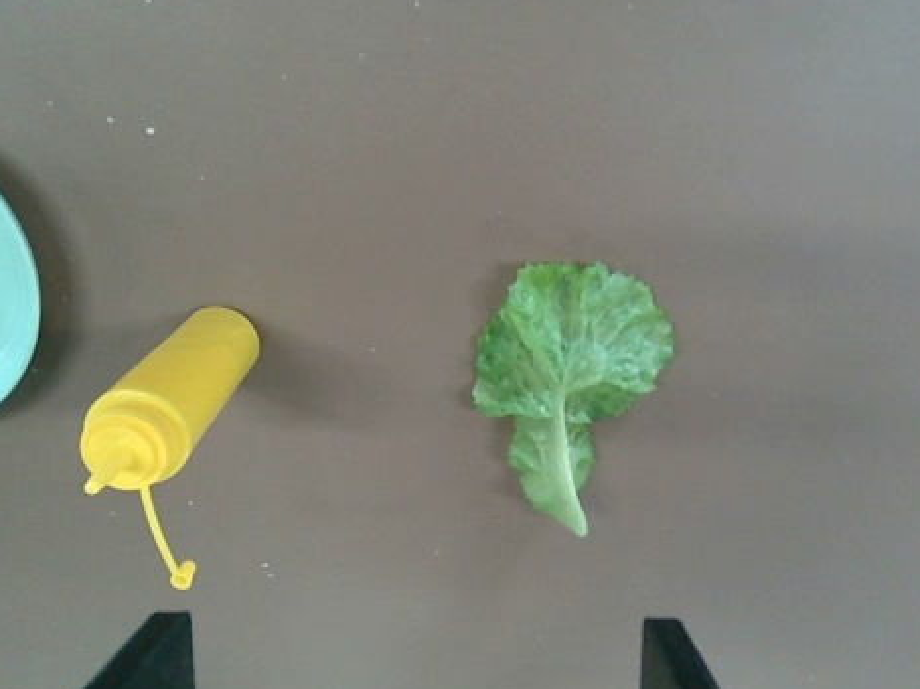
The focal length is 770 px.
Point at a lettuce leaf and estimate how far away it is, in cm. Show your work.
Pixel: (581, 342)
Edges: (516, 468), (612, 273)
Size in the image = √((612 − 516)² + (468 − 273)²) = 217 px
Physical size ≈ 13.6 cm
Depth = focal length × physical size ÷ size in the image = 770 × 13.6 ÷ 217 = 48.3 cm
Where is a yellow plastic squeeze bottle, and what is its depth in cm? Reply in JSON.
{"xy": [143, 427], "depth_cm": 32.4}
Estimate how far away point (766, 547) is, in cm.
53.6
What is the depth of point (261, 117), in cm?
42.5
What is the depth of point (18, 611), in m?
0.548
